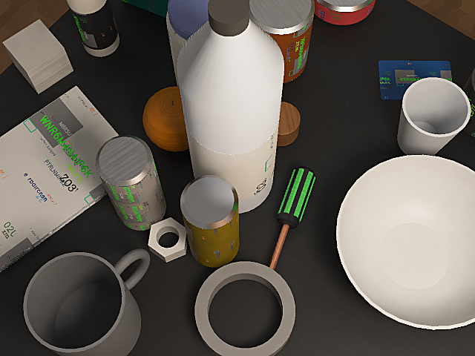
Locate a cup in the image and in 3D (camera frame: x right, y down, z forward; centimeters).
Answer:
(431, 116), at (22.0, -7.0, 79.0)

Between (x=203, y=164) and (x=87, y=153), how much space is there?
0.183 metres

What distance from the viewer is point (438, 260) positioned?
0.739m

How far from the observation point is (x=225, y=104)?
0.547 metres

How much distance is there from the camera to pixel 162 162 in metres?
0.790

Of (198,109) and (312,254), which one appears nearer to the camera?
(198,109)

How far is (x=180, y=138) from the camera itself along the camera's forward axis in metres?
0.747

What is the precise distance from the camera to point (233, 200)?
62.8 cm

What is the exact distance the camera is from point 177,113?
0.741 m

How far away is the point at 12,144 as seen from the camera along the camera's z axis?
79.0cm

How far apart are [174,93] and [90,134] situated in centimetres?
11.7

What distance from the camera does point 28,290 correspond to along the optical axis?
626 mm

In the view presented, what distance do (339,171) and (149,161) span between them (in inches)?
9.47

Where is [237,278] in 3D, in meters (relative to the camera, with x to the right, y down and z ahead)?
(0.000, 0.105, 0.730)

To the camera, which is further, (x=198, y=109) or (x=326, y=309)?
(x=326, y=309)

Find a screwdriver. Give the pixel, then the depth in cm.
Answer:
(293, 205), 74.3 cm

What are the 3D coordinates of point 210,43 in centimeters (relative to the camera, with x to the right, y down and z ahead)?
(-2.0, -10.0, 51.9)

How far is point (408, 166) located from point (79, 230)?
0.359 m

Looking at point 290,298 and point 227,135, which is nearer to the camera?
point 227,135
